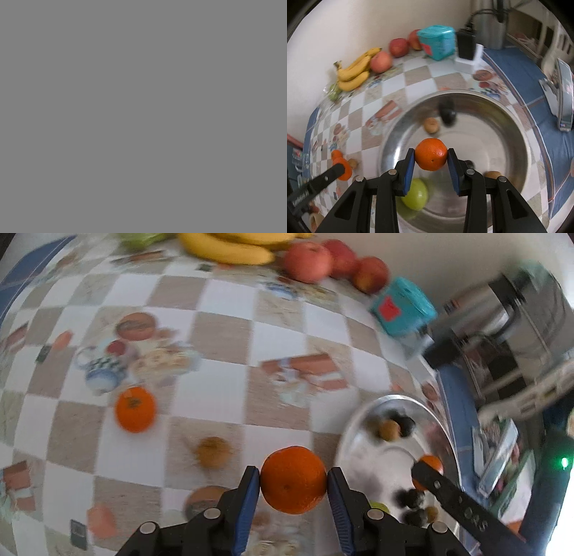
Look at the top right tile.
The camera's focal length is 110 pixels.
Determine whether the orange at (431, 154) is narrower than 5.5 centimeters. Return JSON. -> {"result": true}
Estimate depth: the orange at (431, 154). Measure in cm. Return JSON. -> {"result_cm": 10.6}
